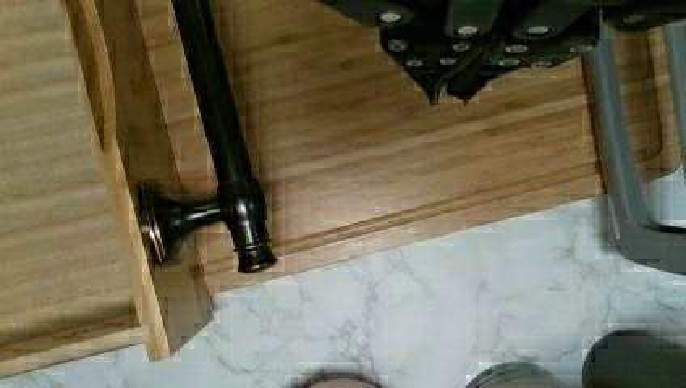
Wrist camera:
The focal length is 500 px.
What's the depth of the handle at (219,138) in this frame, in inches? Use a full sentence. Along the camera's viewing axis, the handle at (219,138) is 11.9 inches out.
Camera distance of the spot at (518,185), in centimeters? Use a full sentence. The distance between the lens and the spot at (518,185) is 36.5 centimeters.
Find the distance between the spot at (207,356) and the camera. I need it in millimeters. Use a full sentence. Along the camera's viewing axis, the spot at (207,356) is 376 millimeters out.
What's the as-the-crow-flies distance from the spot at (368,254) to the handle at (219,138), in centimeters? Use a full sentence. A string stretched from the spot at (368,254) to the handle at (219,138) would measure 13.5 centimeters.
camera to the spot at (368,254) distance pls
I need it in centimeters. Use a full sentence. Looking through the camera, the spot at (368,254) is about 36.2 centimeters away.
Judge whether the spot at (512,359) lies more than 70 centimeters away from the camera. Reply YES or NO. NO.
